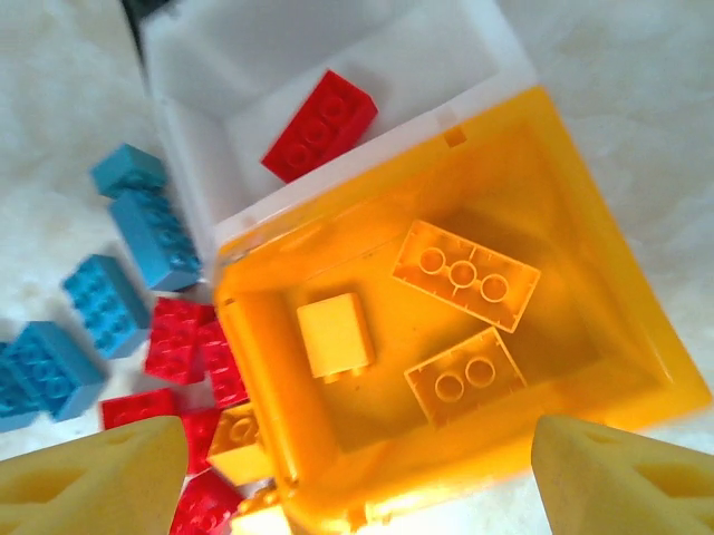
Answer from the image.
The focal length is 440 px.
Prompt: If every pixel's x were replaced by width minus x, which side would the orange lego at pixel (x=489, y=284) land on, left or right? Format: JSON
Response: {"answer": "left"}

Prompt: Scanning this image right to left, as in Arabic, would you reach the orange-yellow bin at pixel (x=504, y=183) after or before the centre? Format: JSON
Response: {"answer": "before"}

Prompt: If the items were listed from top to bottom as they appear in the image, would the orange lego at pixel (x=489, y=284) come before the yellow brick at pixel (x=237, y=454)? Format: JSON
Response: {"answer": "yes"}

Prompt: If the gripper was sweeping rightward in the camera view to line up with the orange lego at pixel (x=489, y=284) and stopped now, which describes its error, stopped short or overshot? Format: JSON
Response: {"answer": "stopped short"}

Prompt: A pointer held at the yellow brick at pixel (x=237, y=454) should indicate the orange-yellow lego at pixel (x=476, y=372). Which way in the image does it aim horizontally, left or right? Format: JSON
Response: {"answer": "right"}

